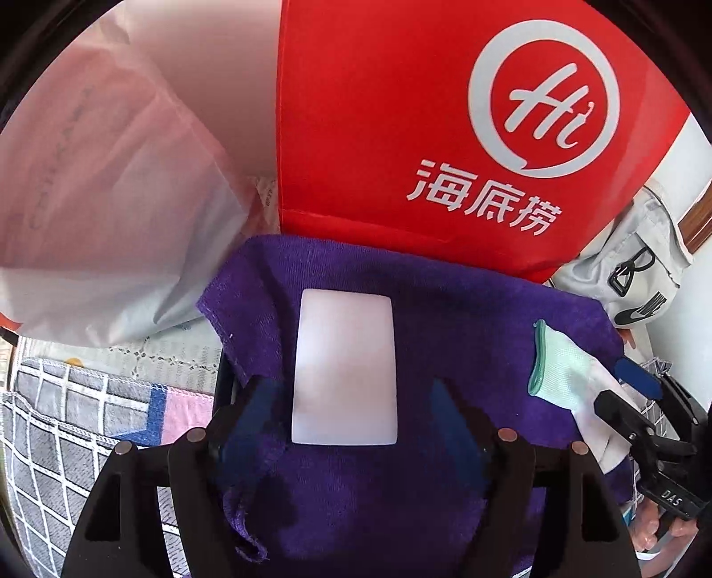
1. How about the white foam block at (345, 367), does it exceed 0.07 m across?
nope
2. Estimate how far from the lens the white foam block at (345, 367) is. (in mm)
130 mm
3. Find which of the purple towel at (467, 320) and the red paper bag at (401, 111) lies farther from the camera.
the purple towel
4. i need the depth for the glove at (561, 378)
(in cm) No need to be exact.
17 cm
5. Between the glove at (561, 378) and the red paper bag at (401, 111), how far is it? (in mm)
223 mm
